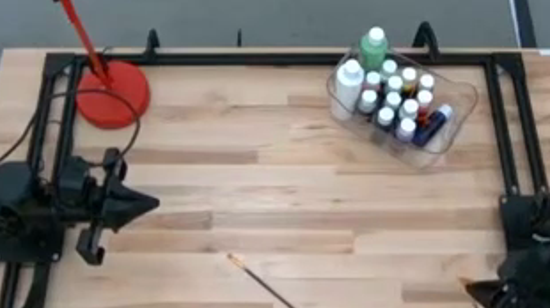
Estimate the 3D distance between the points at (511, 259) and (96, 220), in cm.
56.7
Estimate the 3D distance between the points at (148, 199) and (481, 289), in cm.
48.6
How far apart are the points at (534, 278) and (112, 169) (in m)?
0.612
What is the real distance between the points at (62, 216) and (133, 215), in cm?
10.3
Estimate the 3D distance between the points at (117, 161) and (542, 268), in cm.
61.8
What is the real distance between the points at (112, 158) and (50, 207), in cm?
11.4
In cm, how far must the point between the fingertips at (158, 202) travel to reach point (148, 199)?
1.6
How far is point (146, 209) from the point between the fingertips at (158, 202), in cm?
2.1
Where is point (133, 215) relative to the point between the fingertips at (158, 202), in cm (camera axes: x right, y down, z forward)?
-3.8, 1.9, 0.3
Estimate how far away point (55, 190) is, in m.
0.839
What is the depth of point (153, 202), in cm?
83.0
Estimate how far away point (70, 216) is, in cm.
82.9
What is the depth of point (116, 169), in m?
0.880
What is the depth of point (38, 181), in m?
0.802
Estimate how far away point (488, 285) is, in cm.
77.4
